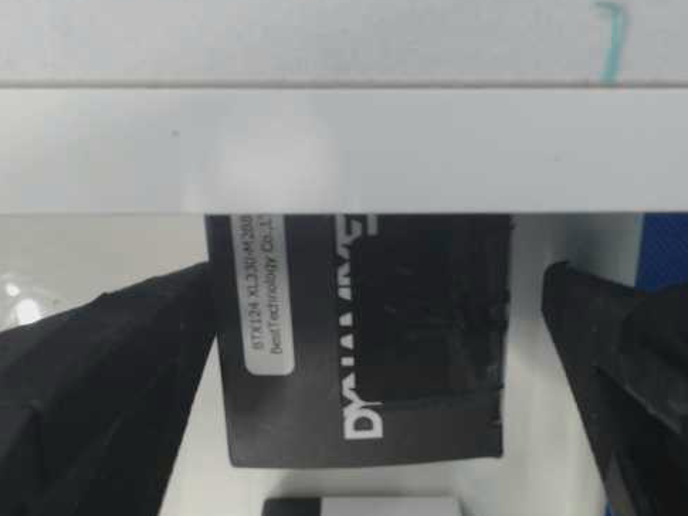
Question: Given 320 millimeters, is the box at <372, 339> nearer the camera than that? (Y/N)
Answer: Y

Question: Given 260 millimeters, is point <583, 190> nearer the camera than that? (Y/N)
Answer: Y

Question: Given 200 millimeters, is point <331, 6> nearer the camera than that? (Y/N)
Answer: Y

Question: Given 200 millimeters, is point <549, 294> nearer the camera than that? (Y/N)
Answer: Y

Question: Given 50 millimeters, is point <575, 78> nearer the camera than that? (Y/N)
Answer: N

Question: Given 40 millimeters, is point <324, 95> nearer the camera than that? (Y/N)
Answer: N

